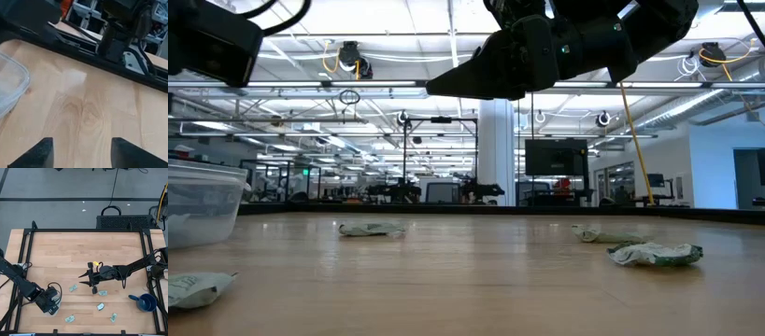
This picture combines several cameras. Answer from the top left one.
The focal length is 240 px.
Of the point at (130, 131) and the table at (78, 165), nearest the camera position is the table at (78, 165).
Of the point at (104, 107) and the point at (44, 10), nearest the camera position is the point at (44, 10).
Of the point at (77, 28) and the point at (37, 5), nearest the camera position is the point at (37, 5).
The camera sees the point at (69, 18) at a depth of 217.2 centimetres.
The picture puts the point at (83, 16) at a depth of 213.0 centimetres.
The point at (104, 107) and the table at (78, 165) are 13.6 centimetres apart.
